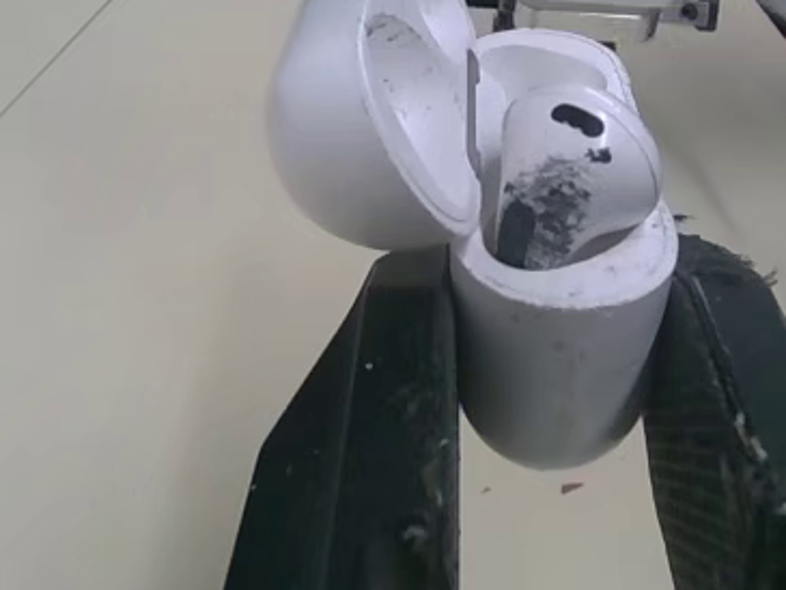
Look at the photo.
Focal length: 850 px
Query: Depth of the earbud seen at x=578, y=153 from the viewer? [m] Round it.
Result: 0.07m
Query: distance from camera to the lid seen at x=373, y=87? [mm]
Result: 69mm
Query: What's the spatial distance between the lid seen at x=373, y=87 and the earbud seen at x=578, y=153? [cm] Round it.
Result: 2cm
